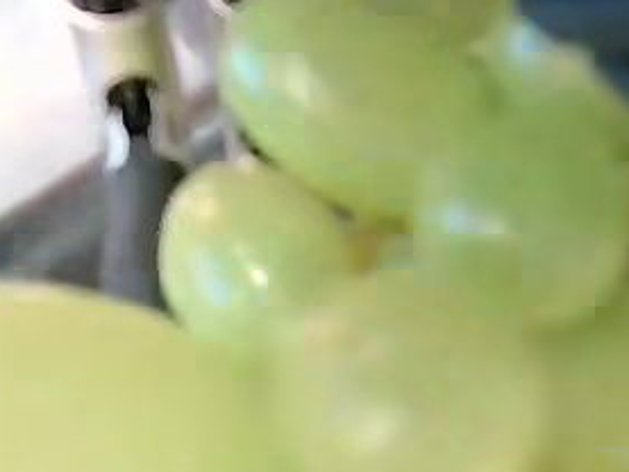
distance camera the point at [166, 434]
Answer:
Around 7 centimeters
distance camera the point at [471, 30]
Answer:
Around 8 centimeters
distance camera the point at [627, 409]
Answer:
Around 7 centimeters
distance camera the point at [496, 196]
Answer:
Around 7 centimeters
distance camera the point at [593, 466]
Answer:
Around 7 centimeters
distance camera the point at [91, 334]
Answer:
Around 7 centimeters
